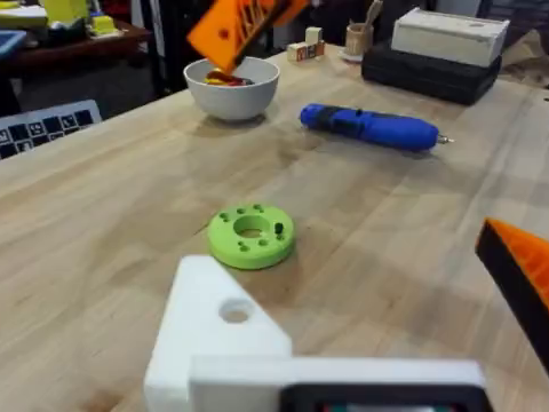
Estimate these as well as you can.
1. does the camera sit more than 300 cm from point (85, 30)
nope
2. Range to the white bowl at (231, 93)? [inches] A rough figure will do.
Close to 24 in.
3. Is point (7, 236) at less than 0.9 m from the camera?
yep
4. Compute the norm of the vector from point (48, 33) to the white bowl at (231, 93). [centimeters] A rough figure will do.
Looks like 107 cm.
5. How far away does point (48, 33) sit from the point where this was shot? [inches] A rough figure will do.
It's roughly 54 in from the lens.
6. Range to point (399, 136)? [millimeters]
Close to 587 mm.
